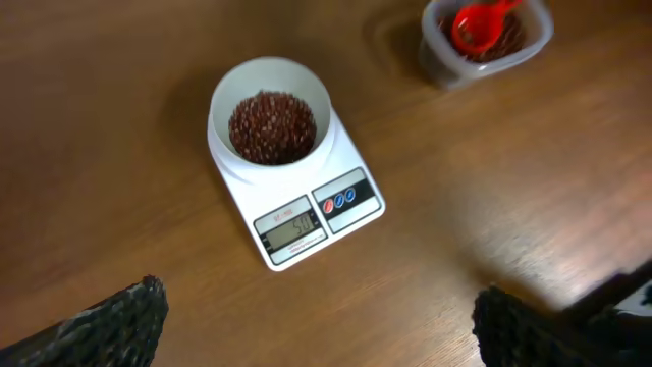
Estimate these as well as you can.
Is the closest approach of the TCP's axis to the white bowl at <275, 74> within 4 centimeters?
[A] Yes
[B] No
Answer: [B]
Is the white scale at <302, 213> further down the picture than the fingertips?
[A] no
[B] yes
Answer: [A]
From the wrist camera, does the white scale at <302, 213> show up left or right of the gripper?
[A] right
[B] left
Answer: [B]
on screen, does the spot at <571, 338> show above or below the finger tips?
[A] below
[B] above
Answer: [A]
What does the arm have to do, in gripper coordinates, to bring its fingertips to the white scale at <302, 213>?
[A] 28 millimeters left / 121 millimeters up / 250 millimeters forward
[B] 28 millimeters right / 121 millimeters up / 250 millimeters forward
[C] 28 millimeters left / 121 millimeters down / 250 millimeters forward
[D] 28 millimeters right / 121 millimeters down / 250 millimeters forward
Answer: [C]
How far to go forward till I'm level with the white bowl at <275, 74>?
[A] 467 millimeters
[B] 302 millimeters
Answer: [B]
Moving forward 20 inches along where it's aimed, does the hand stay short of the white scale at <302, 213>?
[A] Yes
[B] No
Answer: [B]
